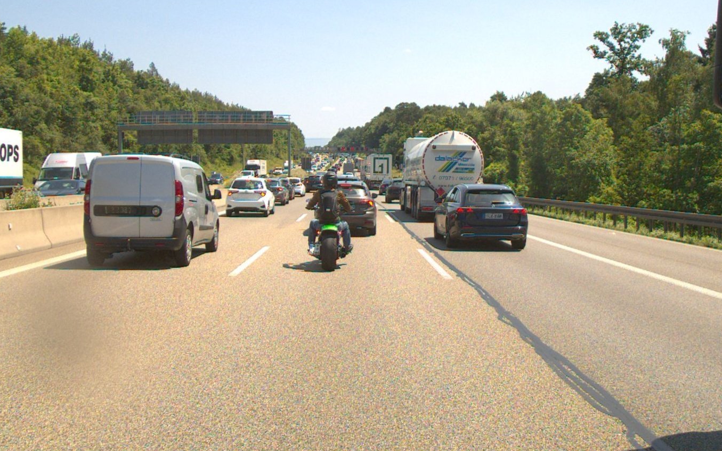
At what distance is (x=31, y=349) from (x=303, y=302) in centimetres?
372

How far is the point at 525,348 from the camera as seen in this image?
804 centimetres

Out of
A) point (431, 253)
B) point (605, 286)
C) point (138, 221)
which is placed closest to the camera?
point (605, 286)

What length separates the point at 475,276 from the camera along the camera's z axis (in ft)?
46.5

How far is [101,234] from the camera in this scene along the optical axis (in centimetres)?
1436

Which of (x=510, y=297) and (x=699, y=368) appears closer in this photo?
(x=699, y=368)

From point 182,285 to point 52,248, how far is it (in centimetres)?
711

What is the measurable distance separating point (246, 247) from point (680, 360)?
13.0 metres

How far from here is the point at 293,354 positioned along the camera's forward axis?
7.67 metres

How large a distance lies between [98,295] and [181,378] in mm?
5145

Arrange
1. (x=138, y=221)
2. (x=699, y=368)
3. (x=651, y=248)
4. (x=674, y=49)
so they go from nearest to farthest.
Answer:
1. (x=699, y=368)
2. (x=138, y=221)
3. (x=651, y=248)
4. (x=674, y=49)

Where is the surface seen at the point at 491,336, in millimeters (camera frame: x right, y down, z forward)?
(1313, 1068, 8733)

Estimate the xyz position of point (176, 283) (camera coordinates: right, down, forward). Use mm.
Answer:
(-2694, 806, 12647)

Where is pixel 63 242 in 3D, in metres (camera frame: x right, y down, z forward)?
(-6.57, 0.35, 19.17)

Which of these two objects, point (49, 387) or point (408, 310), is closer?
point (49, 387)

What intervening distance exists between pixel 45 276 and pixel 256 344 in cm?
681

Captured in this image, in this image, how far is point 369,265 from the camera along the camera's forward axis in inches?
619

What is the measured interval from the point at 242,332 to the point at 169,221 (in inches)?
239

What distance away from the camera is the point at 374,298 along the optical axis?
11295mm

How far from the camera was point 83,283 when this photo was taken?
1268cm

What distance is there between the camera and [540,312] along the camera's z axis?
10.4 metres

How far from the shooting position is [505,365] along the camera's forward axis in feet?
24.1
